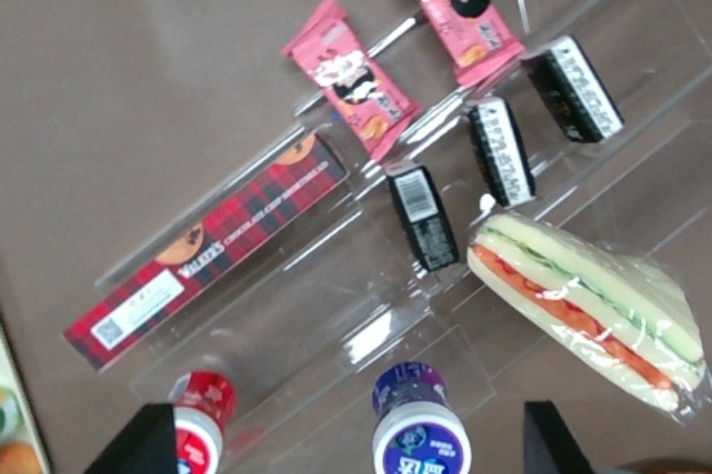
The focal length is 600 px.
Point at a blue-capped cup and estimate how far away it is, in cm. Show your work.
Location: (420, 443)
Edges: (373, 438), (463, 427)
Size in pixels = √((463 − 373)² + (438 − 427)²) = 91 px
Real size ≈ 5.1 cm
Distance = focal length × real size / size in pixels = 600 × 5.1 / 91 = 33.6 cm
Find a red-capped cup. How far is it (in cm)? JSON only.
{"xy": [199, 428], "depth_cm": 38.4}
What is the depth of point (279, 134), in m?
0.53
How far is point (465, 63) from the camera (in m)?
0.47
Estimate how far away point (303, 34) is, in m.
0.47
